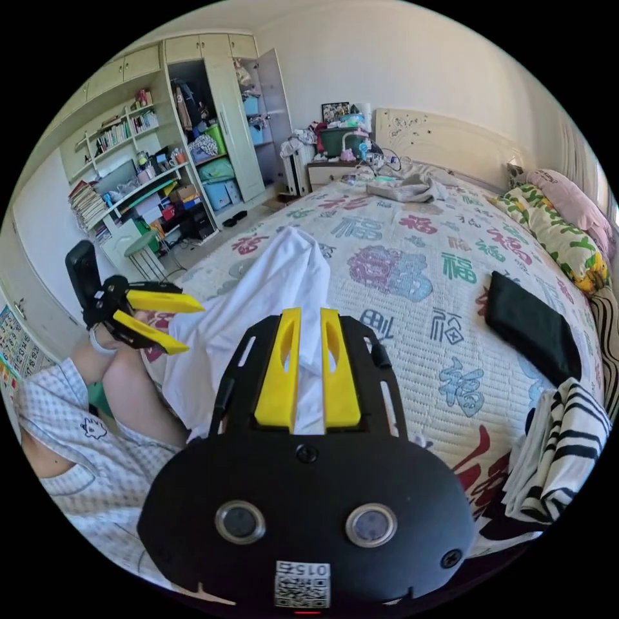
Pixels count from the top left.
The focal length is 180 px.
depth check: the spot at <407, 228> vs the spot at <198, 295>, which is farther The spot at <407, 228>
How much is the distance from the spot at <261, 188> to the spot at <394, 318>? 282.2 cm
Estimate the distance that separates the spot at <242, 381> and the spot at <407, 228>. 65.2 cm
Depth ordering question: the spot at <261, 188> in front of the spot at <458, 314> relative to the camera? Nope
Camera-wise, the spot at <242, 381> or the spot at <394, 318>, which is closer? The spot at <242, 381>
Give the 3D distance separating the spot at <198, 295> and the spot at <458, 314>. 62.1 cm
